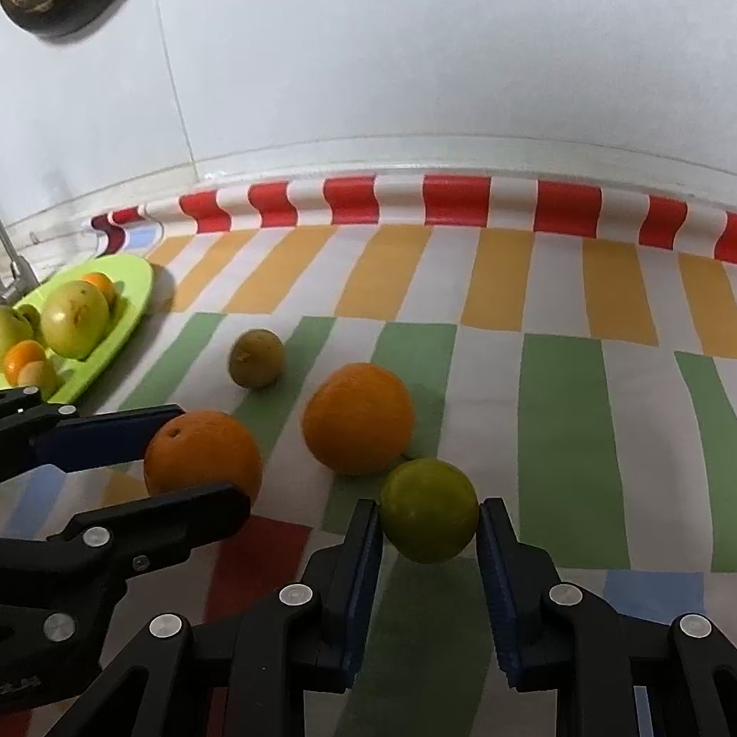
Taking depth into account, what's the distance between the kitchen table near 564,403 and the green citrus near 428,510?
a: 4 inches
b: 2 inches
a: 4 inches
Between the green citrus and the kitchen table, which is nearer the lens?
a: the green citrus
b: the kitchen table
a: the green citrus
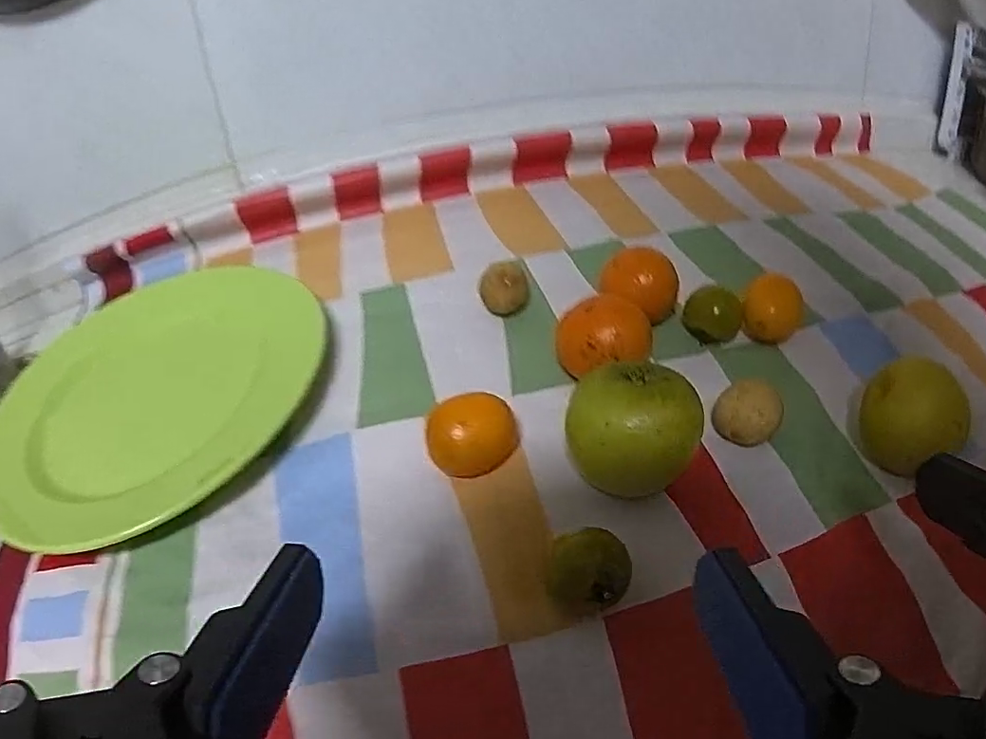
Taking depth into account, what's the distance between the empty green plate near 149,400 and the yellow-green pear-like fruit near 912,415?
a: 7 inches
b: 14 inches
b: 14 inches
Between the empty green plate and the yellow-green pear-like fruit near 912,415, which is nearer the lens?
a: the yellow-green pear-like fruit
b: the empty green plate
a: the yellow-green pear-like fruit
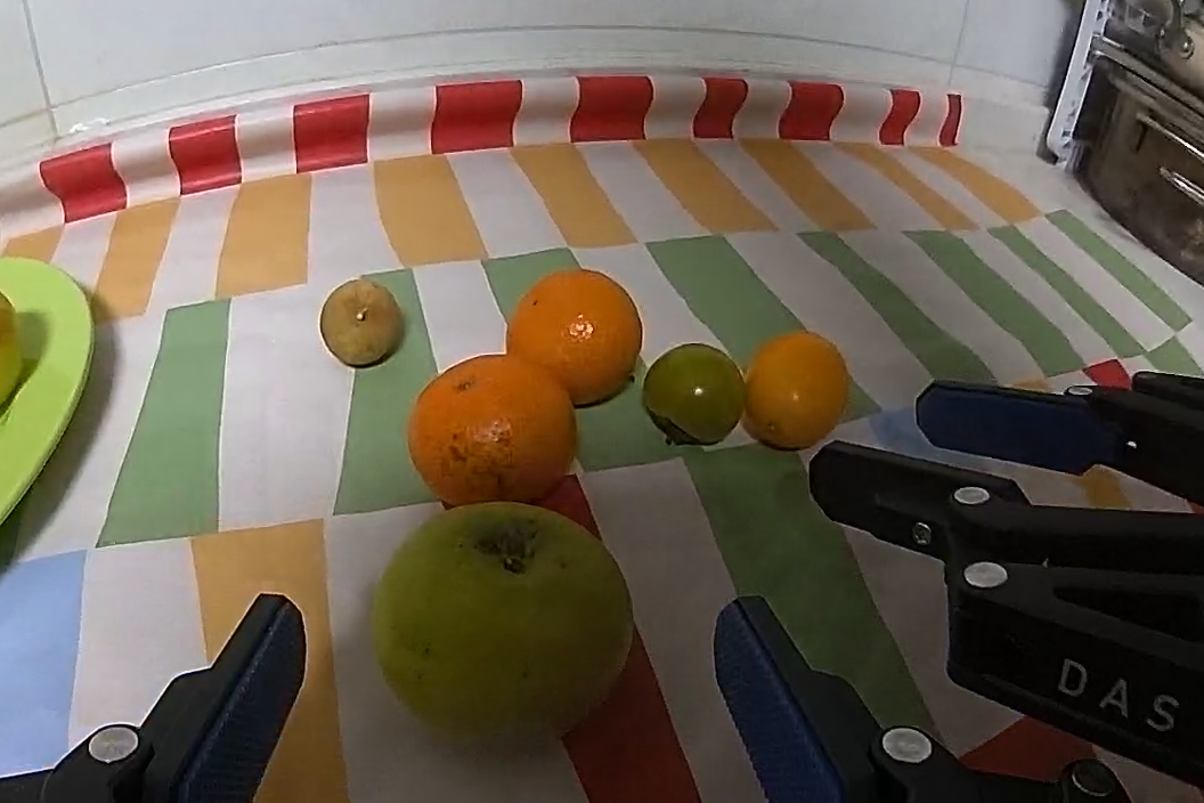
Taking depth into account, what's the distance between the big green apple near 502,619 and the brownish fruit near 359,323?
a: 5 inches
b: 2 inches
a: 5 inches
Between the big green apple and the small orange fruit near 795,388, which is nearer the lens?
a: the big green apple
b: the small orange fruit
a: the big green apple
